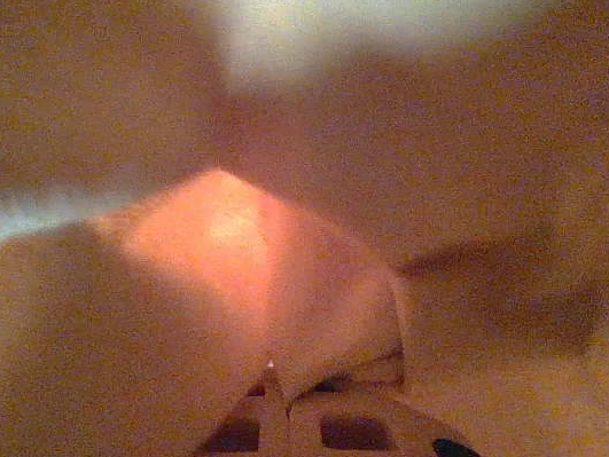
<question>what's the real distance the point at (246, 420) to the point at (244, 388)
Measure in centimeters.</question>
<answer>0.9</answer>
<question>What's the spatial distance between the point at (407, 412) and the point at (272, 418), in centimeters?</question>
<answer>2.2</answer>
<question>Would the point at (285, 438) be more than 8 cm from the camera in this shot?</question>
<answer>nope</answer>
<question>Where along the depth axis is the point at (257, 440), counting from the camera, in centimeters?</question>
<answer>7.1</answer>
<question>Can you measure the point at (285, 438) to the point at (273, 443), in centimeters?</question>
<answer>0.2</answer>
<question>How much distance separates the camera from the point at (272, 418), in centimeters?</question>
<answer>7.0</answer>
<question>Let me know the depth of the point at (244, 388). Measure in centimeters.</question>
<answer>8.0</answer>
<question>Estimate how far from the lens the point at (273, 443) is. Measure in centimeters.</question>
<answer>6.4</answer>
